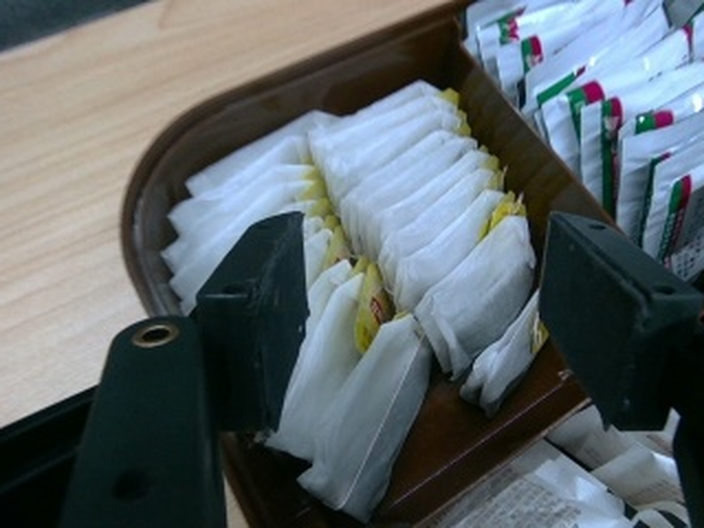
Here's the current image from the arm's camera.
From the viewpoint of this photo, the dark brown tray at [161, 183] is fourteen centimetres away.
The z-distance from the camera to point [40, 45] is twenty-three centimetres.
The distance from point [355, 53] to the dark brown tray at [161, 183] is seven centimetres.
Point [40, 45] and point [412, 216] are twenty centimetres apart.
Point [397, 498] is at a depth of fourteen centimetres.
